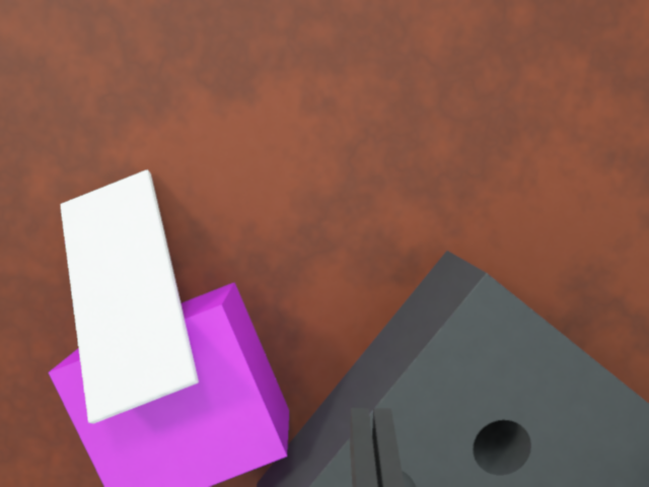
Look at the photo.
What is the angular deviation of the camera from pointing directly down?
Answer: ~8 deg
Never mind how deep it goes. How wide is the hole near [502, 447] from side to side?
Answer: ~0.9 in
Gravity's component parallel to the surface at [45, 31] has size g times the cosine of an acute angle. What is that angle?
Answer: ~90 deg
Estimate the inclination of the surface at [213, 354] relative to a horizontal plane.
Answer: ~0 deg
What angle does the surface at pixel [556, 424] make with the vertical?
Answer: ~90 deg
